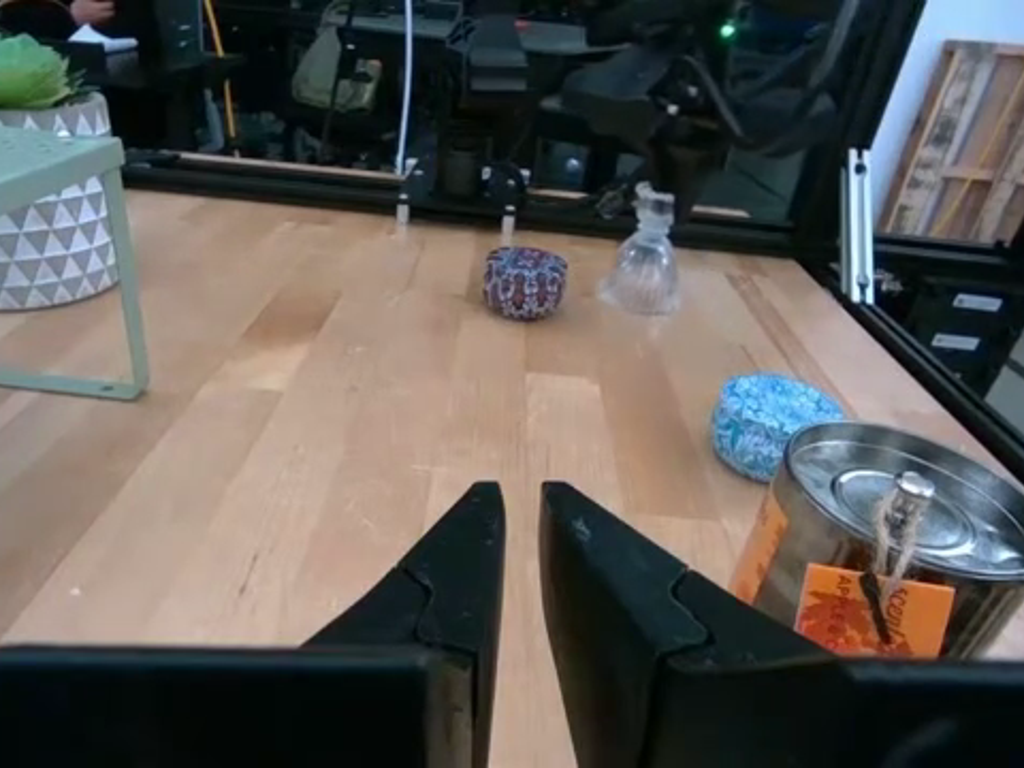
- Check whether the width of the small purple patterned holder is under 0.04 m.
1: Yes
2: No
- 2: No
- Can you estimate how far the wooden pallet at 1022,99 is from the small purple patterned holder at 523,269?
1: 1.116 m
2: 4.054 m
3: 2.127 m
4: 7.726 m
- 2: 4.054 m
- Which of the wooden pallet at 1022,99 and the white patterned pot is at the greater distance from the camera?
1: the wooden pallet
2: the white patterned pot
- 1: the wooden pallet
